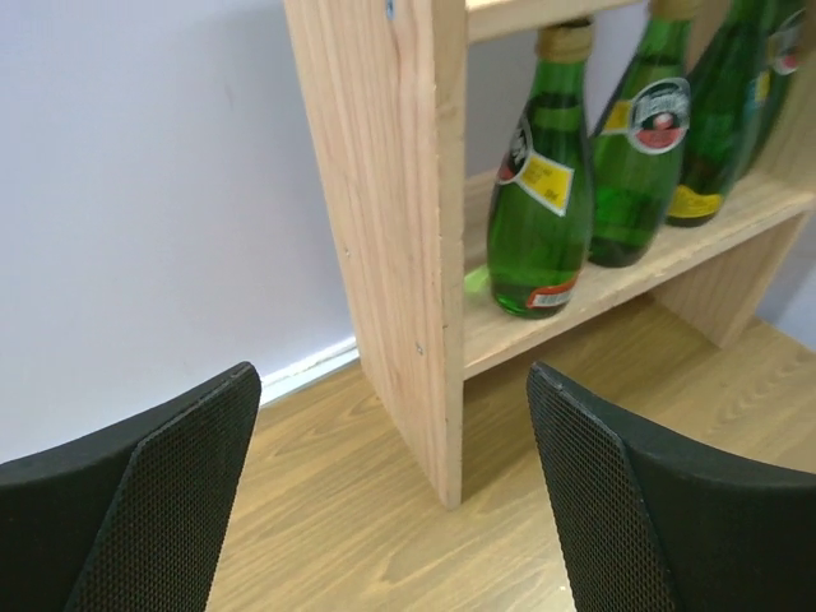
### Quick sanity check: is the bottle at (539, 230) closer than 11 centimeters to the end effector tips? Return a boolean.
False

